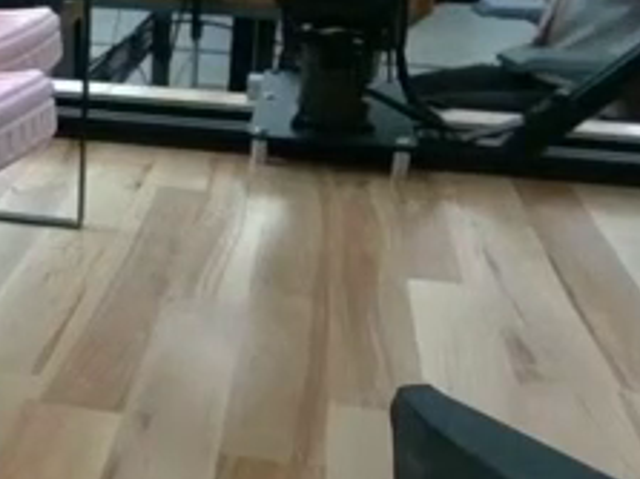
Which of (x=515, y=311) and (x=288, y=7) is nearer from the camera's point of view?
(x=515, y=311)

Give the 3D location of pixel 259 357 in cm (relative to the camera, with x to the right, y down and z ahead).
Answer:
(-3.1, 5.8, 46.3)

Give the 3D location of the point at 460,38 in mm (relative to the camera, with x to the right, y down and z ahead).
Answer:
(104, -156, 770)

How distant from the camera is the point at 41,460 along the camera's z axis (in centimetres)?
36.4

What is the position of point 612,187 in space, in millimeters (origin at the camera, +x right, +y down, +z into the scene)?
(213, -38, 761)

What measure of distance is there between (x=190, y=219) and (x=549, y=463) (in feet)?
1.774

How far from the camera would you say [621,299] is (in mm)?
572

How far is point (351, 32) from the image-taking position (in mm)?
731

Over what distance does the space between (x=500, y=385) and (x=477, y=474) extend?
0.389m

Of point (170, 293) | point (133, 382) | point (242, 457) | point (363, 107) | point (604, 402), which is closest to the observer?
point (242, 457)

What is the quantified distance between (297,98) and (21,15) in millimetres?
513

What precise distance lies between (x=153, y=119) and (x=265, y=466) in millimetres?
438

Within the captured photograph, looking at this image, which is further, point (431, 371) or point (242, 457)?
point (431, 371)

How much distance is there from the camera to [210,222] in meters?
0.615

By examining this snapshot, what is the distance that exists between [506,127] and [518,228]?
0.128 metres

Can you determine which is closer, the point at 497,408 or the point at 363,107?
the point at 497,408

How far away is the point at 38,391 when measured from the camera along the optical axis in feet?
1.345

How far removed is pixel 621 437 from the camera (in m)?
0.440

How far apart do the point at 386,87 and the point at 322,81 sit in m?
0.058

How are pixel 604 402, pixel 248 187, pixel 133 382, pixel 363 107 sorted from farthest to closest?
pixel 363 107, pixel 248 187, pixel 604 402, pixel 133 382

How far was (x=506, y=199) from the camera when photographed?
0.711 metres

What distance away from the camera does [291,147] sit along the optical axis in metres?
0.739

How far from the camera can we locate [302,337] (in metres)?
0.487
